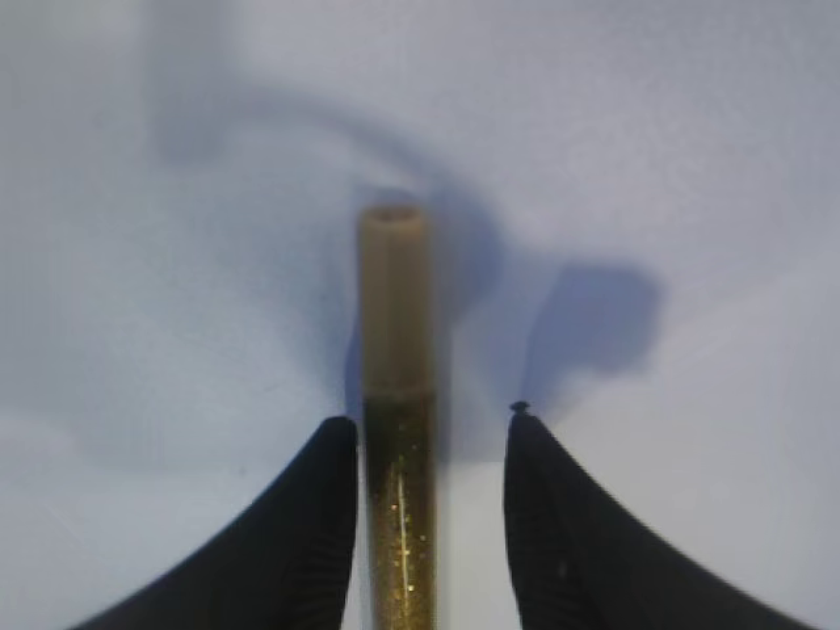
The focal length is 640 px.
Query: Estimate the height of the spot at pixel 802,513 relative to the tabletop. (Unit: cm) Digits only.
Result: 0.0
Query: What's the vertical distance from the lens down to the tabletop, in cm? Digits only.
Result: 10.7
